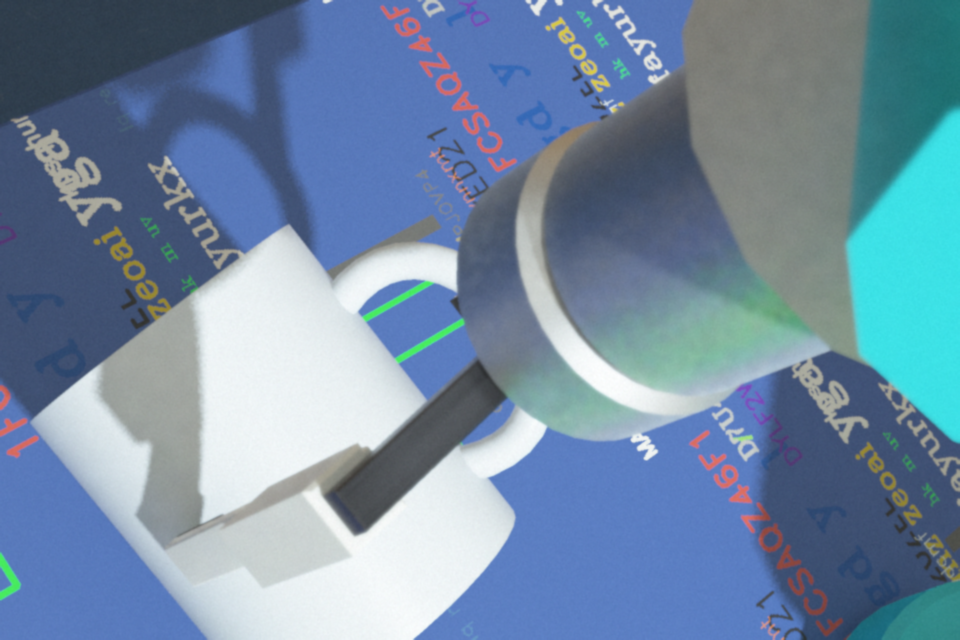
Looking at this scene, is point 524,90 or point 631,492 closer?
point 631,492

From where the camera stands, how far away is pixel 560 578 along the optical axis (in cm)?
51.8

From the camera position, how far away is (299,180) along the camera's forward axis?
540mm

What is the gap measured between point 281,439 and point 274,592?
0.04 m

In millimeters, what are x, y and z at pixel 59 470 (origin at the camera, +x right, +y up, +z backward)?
(-133, -48, -467)

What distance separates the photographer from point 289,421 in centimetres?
35.5

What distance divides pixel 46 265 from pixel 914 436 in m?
0.35

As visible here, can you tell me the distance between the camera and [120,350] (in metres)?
0.35

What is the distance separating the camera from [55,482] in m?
0.47

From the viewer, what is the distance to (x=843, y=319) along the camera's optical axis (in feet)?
0.65

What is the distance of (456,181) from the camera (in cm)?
56.6

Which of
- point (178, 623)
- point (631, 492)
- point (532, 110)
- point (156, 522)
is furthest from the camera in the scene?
point (532, 110)

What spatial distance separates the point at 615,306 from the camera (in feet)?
0.79

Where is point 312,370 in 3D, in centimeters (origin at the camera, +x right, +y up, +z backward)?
(-4.1, -1.2, -36.1)

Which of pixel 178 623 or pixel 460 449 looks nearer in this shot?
pixel 460 449

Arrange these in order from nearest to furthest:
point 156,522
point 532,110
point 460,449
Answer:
point 156,522 < point 460,449 < point 532,110

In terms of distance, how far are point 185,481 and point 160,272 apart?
0.17 meters

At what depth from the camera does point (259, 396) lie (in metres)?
0.35

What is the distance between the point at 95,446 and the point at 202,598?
46 mm

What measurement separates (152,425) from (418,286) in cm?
20.2

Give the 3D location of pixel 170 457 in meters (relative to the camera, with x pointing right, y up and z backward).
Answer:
(-0.074, -0.033, -0.352)

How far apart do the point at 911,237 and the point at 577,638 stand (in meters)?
0.39

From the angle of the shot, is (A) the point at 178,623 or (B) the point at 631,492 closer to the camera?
(A) the point at 178,623
